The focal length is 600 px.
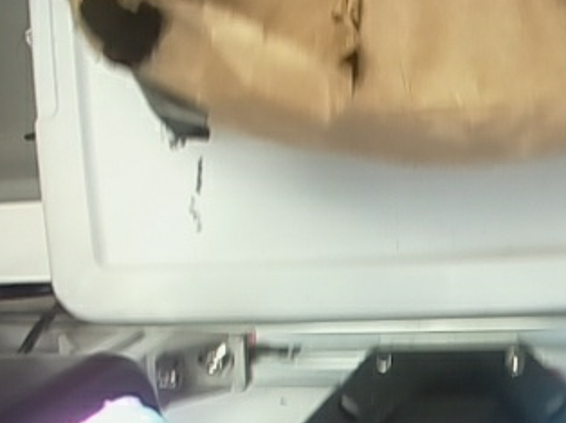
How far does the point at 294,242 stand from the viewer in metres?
0.291

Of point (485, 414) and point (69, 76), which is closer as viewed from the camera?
point (485, 414)

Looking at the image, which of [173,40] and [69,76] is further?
[69,76]

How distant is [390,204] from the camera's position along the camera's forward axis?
0.278 metres

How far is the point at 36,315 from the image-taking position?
0.343m

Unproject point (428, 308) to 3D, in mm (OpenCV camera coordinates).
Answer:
(68, 46, 277)

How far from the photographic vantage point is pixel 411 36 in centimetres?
26.9

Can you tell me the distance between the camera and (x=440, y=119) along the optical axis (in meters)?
0.143

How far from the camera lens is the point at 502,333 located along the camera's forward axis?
0.267 m

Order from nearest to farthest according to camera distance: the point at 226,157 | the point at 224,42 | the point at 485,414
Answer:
1. the point at 224,42
2. the point at 485,414
3. the point at 226,157

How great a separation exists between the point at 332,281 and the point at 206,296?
0.064 metres

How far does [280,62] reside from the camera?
6.28 inches

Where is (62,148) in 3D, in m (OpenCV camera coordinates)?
(-0.113, -0.032, 0.315)

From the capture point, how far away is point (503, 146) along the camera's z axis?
150 millimetres

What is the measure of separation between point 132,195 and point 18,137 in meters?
0.133

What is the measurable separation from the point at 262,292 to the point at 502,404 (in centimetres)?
12.3

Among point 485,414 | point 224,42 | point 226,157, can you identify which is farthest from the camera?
point 226,157

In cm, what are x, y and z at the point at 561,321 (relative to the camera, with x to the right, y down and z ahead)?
(12.7, 5.1, 26.2)

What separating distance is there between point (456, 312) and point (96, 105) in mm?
207

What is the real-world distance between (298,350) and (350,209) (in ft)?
0.243

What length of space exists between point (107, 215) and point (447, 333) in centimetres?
18.0

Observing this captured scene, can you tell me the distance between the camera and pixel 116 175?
0.312m

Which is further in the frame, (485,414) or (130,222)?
(130,222)
